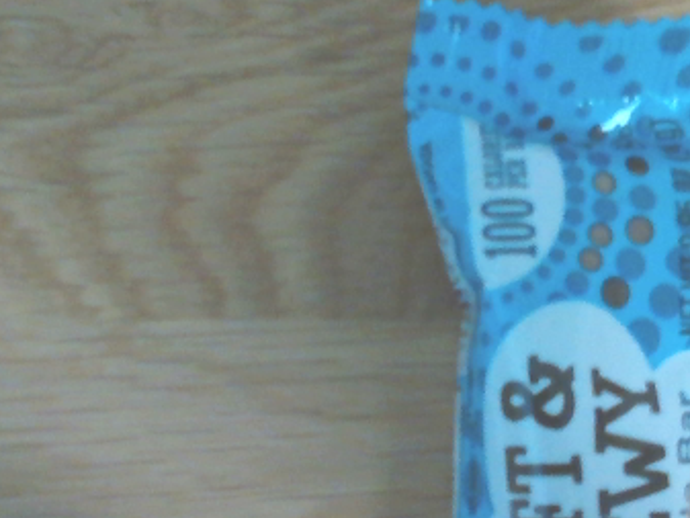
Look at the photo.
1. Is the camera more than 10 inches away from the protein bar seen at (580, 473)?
nope
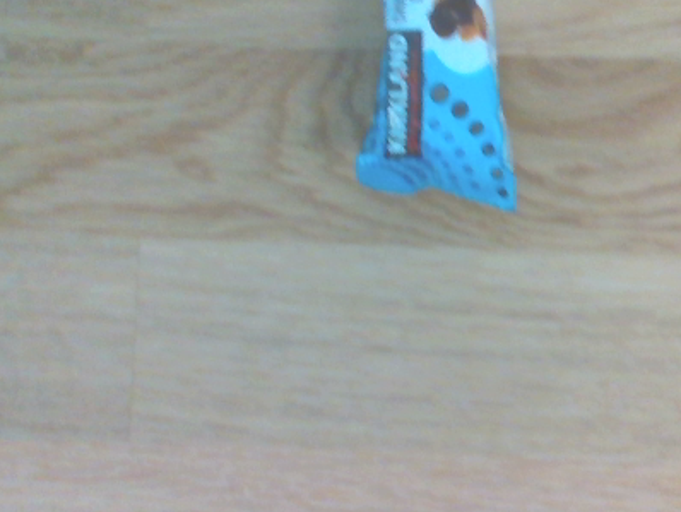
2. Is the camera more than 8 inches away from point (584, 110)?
yep
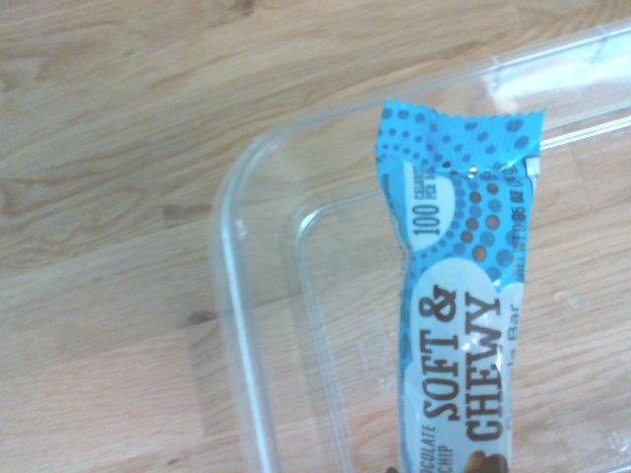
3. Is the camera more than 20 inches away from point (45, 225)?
nope
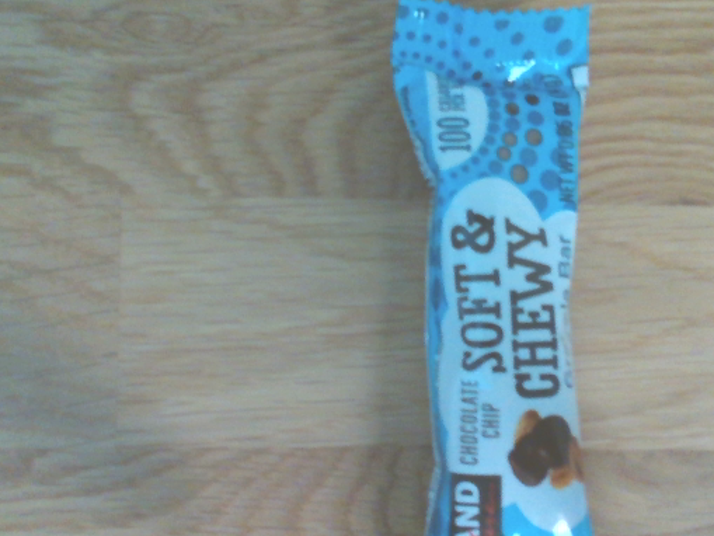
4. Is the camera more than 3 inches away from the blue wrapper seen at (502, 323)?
yep
